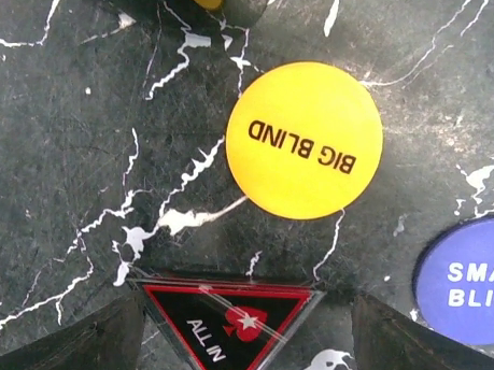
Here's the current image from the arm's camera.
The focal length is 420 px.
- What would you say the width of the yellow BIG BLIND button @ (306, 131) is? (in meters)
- The yellow BIG BLIND button @ (306, 131): about 0.048 metres.
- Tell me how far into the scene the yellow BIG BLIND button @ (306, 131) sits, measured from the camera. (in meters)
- It's 0.129 metres away.
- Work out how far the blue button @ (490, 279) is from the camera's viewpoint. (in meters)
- 0.142 metres from the camera.
